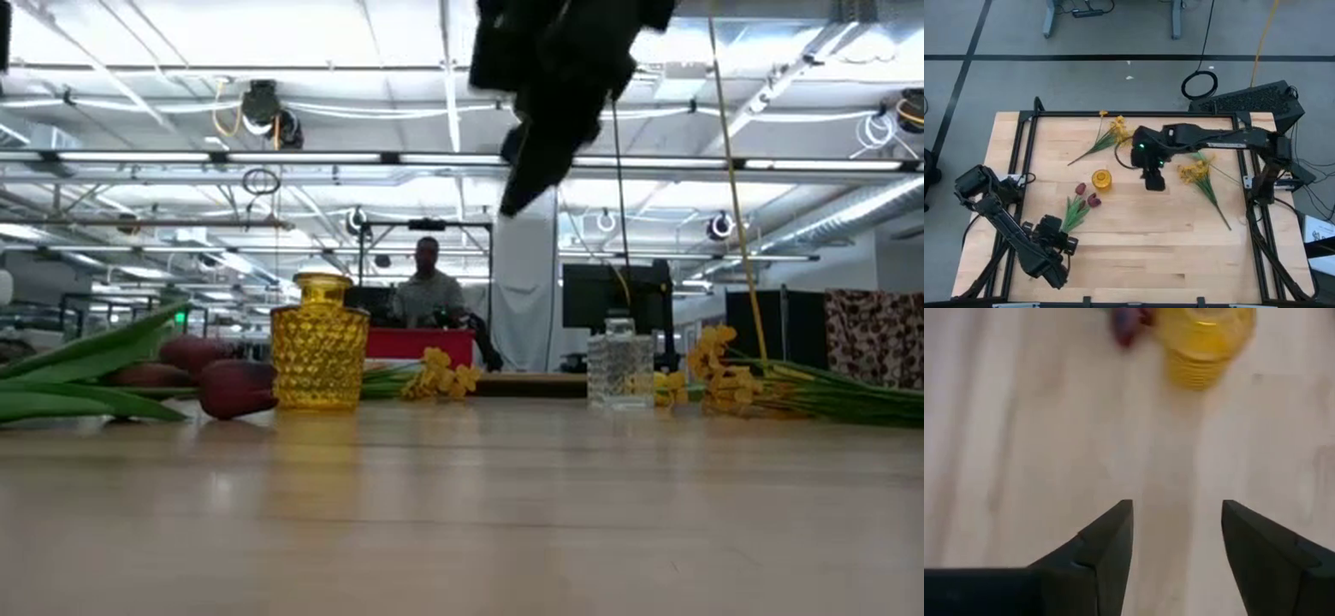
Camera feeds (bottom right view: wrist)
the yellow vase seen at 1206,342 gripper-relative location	0.026 meters right, 0.067 meters up, 0.113 meters forward.
